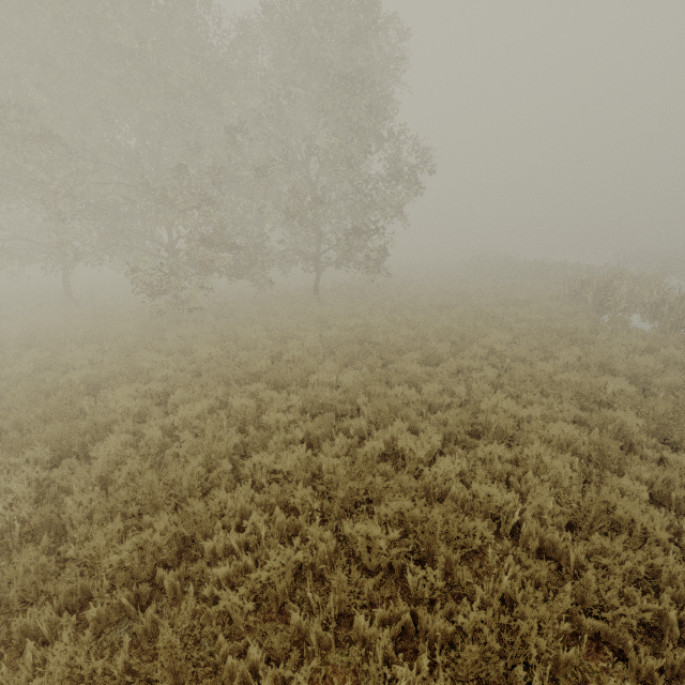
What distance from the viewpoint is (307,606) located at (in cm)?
372

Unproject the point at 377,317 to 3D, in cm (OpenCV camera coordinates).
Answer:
(148, -107, 1458)

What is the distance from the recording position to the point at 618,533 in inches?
181

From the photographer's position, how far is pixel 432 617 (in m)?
3.40

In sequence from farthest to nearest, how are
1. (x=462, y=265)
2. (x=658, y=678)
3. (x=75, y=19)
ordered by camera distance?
(x=462, y=265)
(x=75, y=19)
(x=658, y=678)

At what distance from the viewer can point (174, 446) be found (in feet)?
20.3

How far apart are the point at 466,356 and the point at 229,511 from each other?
7417mm

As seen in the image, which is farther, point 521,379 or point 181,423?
point 521,379

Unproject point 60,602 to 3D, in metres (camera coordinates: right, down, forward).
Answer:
(-2.90, 2.67, 3.53)

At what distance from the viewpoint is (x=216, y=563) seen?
13.6ft

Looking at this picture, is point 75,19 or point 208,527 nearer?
point 208,527

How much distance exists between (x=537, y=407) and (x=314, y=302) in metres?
12.4

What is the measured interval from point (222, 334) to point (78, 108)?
42.2 ft

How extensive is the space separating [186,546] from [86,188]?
1457 cm

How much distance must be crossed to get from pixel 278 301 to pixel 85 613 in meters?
16.2

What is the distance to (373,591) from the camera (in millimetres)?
3678

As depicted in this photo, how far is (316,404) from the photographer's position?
755 centimetres

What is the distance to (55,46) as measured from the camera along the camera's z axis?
12.5 m

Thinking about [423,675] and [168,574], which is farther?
[168,574]

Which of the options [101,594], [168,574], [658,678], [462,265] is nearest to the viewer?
[658,678]

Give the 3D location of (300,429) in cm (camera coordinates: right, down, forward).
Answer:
(-82, 170, 667)

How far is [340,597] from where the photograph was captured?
362 centimetres

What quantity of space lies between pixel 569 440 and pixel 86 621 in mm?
7281
